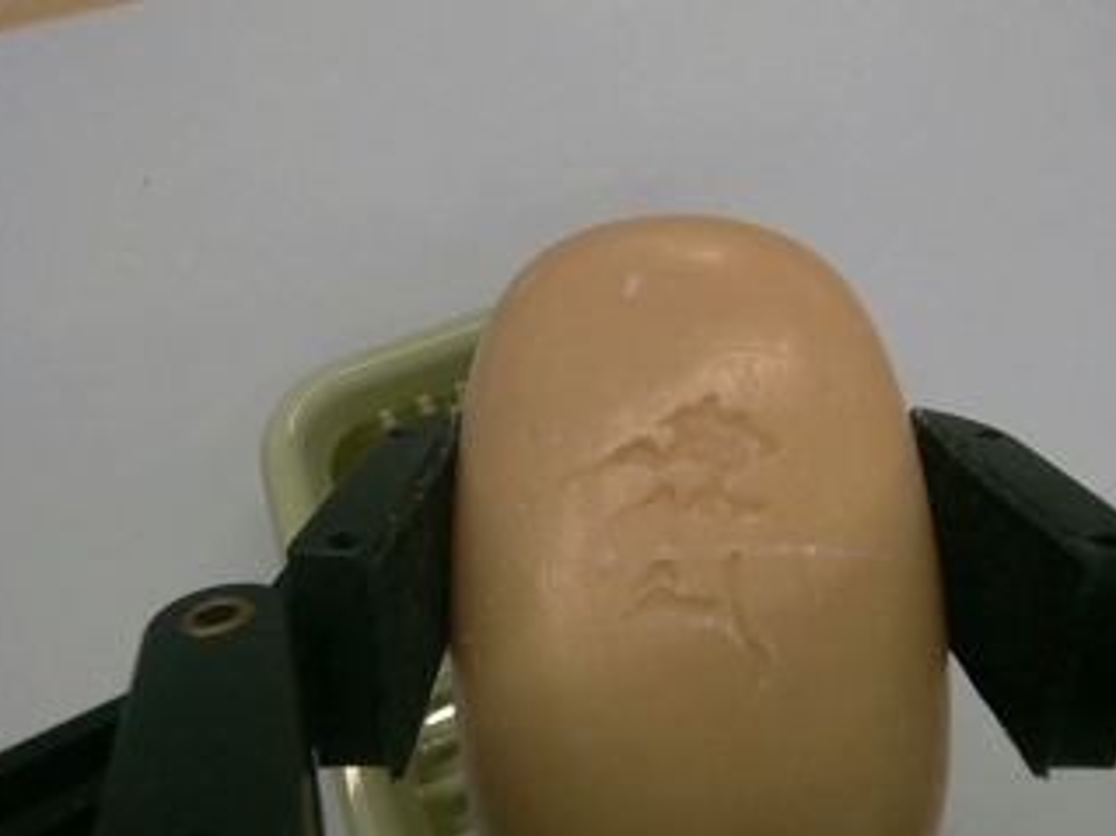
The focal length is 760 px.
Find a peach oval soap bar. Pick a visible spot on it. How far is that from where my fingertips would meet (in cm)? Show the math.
Where the fingertips would meet: pixel (674, 463), depth ≈ 11.2 cm
Peach oval soap bar: pixel (701, 631), depth ≈ 7.2 cm
Forward = object depth - fingertip depth = 7.2 - 11.2 = -4.0 cm
Right of the fingertips ≈ -0.1 cm
Down from the fingertips ≈ 1.4 cm
Distance = sqrt(forward^2 + right^2 + down^2) = sqrt((-4.0)^2 + (-0.1)^2 + 1.4^2) = 4.2 cm
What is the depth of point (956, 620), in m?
0.085
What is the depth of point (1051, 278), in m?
0.205
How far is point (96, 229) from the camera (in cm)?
21.3
